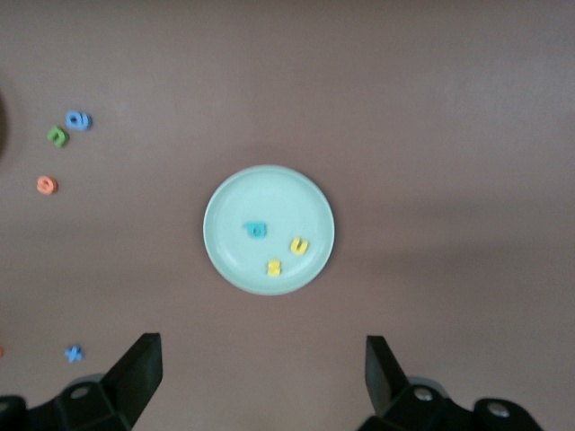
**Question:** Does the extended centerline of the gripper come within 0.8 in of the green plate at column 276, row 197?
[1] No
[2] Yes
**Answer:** [1]

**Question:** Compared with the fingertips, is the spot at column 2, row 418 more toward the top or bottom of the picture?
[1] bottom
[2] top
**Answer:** [1]

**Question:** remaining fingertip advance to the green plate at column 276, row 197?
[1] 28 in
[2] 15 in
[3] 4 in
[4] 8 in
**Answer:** [2]

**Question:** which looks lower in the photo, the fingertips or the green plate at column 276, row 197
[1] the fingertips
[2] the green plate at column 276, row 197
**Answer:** [1]

